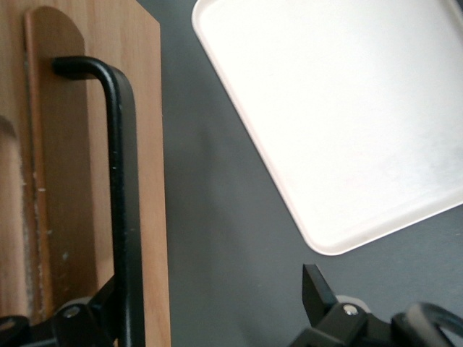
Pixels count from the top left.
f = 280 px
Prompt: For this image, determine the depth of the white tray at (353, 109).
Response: 34.9 centimetres

